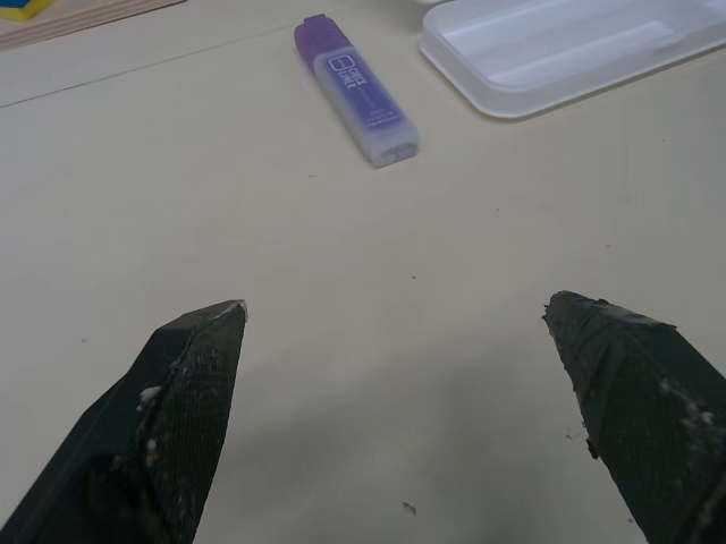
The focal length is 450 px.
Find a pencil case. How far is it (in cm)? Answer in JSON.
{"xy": [574, 51], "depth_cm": 24.3}
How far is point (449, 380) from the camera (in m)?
0.142
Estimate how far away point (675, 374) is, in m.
0.065
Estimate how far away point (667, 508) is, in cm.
6.5
